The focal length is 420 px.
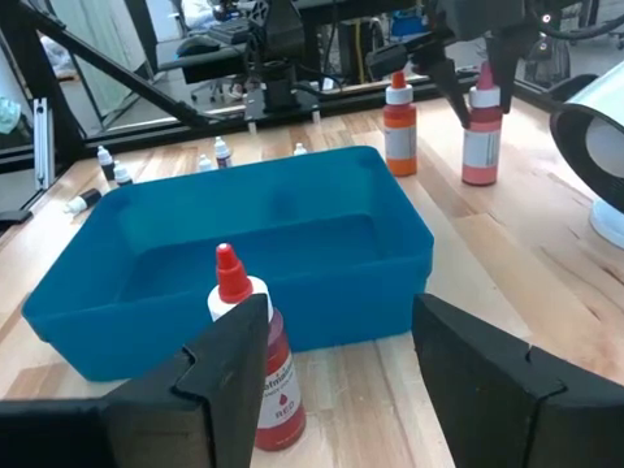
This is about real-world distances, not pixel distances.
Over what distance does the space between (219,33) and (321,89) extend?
0.224 metres

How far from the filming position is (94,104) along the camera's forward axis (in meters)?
3.235

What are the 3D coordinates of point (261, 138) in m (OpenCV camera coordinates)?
(-0.081, -0.153, 0.676)

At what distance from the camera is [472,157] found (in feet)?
1.406

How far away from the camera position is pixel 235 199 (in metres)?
0.408

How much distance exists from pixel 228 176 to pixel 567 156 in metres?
0.285

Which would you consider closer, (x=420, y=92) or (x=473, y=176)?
(x=473, y=176)

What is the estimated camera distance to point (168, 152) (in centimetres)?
68.1

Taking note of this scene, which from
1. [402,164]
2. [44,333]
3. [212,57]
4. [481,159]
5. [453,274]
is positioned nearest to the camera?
[44,333]

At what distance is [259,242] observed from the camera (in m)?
0.404

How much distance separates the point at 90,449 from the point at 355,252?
1.108 ft

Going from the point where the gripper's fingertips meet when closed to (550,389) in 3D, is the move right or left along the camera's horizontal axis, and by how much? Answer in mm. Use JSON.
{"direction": "right", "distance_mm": 28}

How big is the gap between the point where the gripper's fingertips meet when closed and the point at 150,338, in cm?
19.6

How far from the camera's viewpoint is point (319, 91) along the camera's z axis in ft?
2.441

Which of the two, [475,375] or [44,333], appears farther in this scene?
[44,333]

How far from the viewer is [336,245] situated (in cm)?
38.5

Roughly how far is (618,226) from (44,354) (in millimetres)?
456

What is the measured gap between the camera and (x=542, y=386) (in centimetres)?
6.2

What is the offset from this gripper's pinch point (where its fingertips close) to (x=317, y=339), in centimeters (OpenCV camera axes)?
(-0.3, 5.1, 17.0)

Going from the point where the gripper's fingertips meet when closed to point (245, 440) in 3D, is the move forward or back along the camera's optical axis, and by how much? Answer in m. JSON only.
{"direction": "back", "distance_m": 0.028}

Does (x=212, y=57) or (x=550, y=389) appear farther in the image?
(x=212, y=57)

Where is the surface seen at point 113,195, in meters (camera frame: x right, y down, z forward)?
(-0.181, -0.035, 0.380)

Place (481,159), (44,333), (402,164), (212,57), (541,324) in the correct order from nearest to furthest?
(44,333) < (541,324) < (481,159) < (402,164) < (212,57)

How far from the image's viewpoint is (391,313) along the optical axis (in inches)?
10.69

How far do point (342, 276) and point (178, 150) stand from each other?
0.525 metres

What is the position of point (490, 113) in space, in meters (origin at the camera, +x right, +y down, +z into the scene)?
(0.167, -0.113, 0.402)
